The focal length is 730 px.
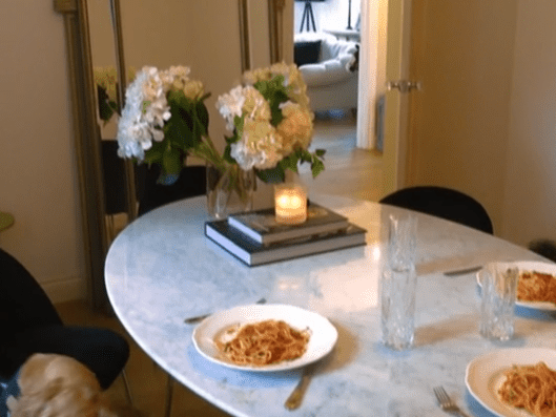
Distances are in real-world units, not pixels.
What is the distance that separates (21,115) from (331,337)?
2.24 m

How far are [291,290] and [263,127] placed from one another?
41 centimetres

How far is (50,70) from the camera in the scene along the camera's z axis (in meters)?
3.17

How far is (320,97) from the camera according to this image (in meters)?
7.92

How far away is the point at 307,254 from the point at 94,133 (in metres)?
1.67

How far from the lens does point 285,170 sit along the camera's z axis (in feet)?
6.24

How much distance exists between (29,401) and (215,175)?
36.5 inches

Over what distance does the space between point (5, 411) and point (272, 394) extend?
475mm

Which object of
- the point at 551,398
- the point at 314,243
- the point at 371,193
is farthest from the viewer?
the point at 371,193

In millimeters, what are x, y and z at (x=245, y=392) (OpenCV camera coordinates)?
(-55, 310, 1254)

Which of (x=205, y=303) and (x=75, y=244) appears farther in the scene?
(x=75, y=244)

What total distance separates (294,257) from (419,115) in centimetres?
243

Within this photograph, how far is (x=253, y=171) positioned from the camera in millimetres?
2028

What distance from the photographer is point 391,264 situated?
5.07ft

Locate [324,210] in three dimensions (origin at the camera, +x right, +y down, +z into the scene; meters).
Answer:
(0.13, 0.01, 2.03)

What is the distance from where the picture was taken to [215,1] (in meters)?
3.41

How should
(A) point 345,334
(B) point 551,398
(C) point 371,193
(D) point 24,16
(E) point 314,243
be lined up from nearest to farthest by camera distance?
(B) point 551,398
(A) point 345,334
(E) point 314,243
(D) point 24,16
(C) point 371,193

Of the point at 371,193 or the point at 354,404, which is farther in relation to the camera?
the point at 371,193

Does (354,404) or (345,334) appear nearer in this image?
(354,404)

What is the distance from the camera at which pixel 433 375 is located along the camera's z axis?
1299 millimetres

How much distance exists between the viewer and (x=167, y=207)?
2348mm

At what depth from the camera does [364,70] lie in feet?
21.5

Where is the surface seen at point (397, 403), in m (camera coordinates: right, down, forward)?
(0.19, 0.32, 1.21)
